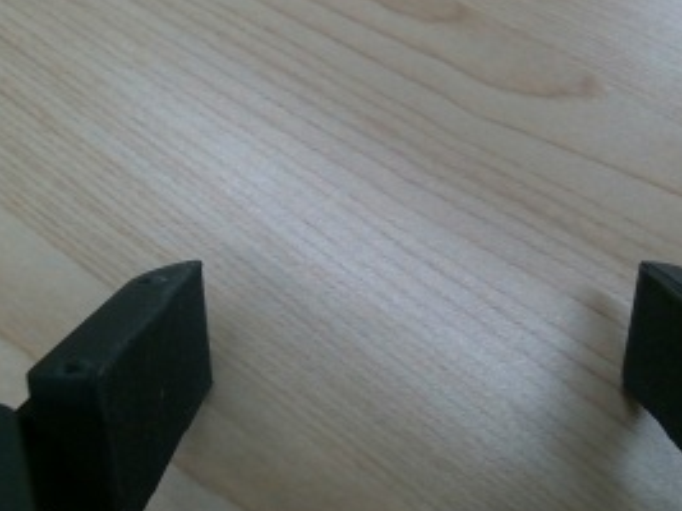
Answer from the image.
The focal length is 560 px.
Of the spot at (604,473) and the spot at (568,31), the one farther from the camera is the spot at (568,31).
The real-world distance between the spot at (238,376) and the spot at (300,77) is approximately 6 centimetres.
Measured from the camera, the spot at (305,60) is 12 centimetres away.
